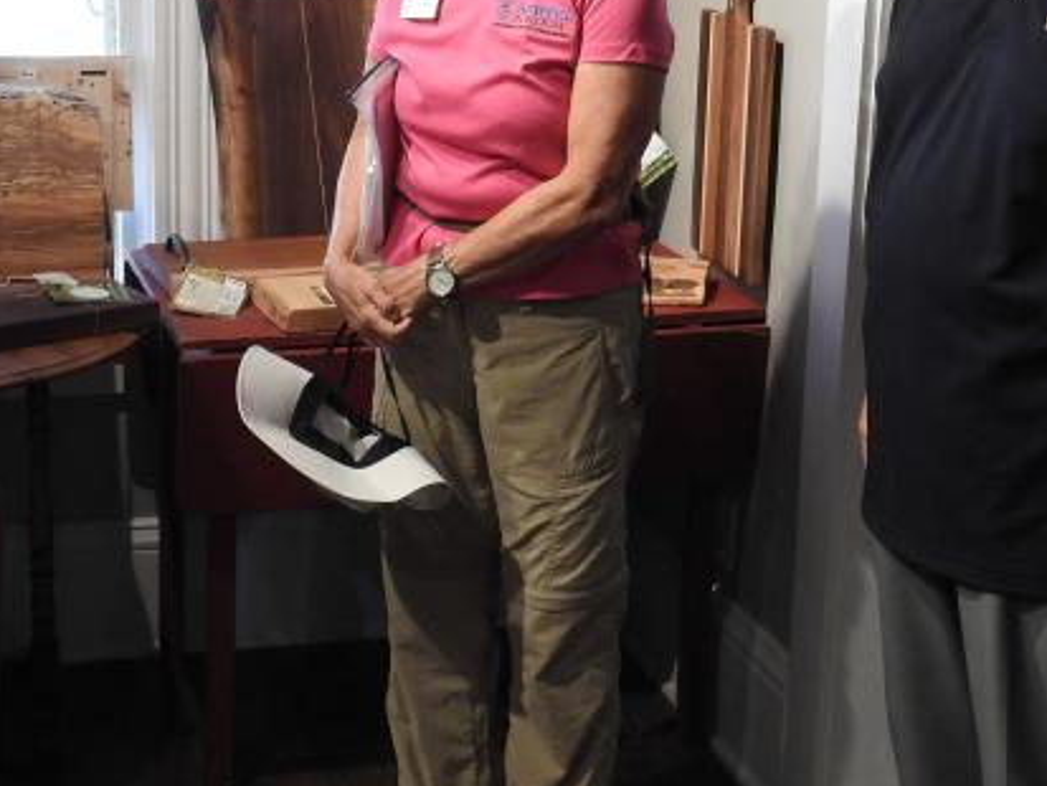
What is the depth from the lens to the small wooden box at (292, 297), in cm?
309.0
